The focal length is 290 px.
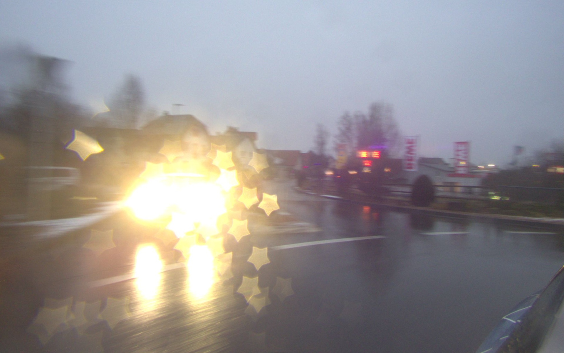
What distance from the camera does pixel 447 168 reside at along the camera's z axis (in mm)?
66943

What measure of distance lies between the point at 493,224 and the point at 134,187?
18.8m

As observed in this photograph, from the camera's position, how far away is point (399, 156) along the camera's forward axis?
1672 cm

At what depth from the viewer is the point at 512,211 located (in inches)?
467

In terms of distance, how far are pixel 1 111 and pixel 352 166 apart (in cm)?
1977

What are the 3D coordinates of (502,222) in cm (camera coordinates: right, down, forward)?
(838, 177, 1089)

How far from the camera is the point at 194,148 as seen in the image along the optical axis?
4921cm

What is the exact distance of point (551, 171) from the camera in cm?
2395

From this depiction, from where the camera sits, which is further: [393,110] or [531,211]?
[393,110]

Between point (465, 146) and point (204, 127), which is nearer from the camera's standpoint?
point (465, 146)

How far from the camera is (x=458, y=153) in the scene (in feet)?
118

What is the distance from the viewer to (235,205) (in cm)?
1204

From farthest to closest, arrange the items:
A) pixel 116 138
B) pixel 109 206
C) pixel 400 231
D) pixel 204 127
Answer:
1. pixel 204 127
2. pixel 400 231
3. pixel 116 138
4. pixel 109 206

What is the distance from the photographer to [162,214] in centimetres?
711

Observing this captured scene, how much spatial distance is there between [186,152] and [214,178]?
6257mm

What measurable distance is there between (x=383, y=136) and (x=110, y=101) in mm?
15918

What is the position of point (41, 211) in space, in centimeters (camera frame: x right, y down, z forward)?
(-622, 97, 766)

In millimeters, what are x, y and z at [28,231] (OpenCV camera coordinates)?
(-5188, 1169, 6057)

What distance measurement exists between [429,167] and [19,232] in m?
80.8

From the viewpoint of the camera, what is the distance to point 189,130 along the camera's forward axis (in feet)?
154

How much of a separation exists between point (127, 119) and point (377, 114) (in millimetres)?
14821

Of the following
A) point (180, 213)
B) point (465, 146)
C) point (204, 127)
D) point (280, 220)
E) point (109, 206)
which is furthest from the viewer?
point (204, 127)

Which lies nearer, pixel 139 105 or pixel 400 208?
pixel 400 208
